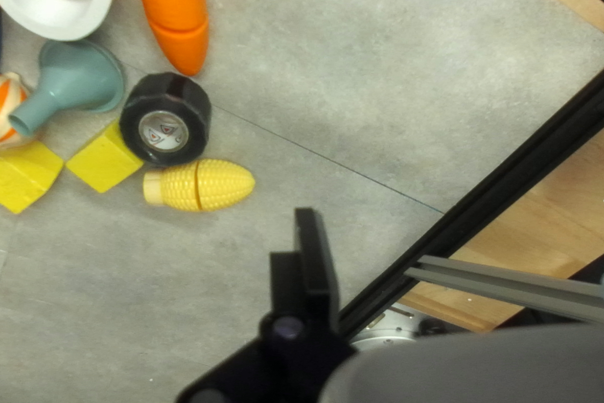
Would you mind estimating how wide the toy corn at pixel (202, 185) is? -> roughly 3.6 centimetres
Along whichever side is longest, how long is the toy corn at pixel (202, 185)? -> roughly 7.9 centimetres
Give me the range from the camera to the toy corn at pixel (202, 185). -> roughly 36.2 centimetres
